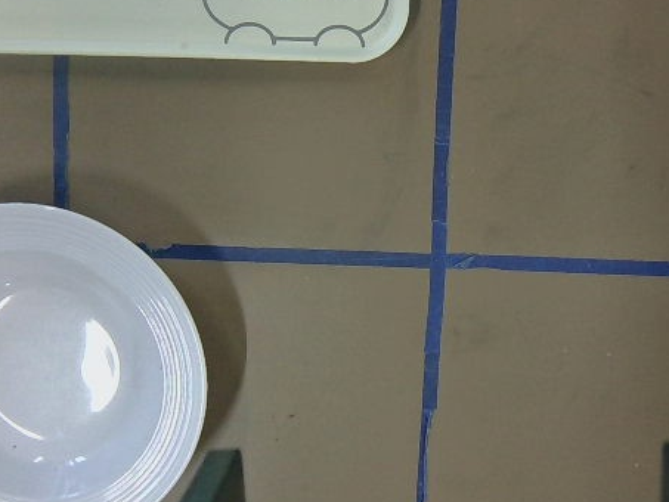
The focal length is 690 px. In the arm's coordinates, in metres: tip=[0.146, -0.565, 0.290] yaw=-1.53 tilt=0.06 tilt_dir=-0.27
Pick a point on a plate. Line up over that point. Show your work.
Plate: at (64, 375)
Spot straight below the gripper: (408, 279)
Error right in the picture: about -0.228 m
Error up in the picture: about -0.058 m
Picture right, in the arm's axes = (cos(yaw), sin(yaw)) = (cos(-1.53), sin(-1.53)) = (0.041, -0.999)
Picture up, in the arm's axes = (-sin(yaw), cos(yaw)) = (0.999, 0.041)
Move = error right * picture right + error up * picture up = -0.228 * (0.041, -0.999) + (-0.058) * (0.999, 0.041) = (-0.067, 0.225) m
New position = tip + move = (0.146, -0.565) + (-0.067, 0.225) = (0.079, -0.340) m
Length of the move = sqrt((-0.067)^2 + 0.225^2) = 0.235 m
Lined up before moving (within 0.02 m)? 0.235 >= 0.02, so no
